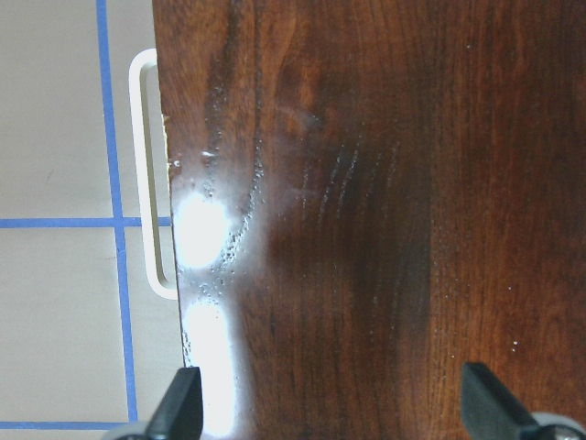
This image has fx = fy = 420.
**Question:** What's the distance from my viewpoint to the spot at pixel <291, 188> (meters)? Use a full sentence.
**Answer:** Relative to the camera, the spot at pixel <291, 188> sits at a depth of 0.235 m.

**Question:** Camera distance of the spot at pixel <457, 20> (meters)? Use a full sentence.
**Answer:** The spot at pixel <457, 20> appears at a camera distance of 0.221 m.

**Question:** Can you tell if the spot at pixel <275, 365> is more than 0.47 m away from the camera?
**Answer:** Nope

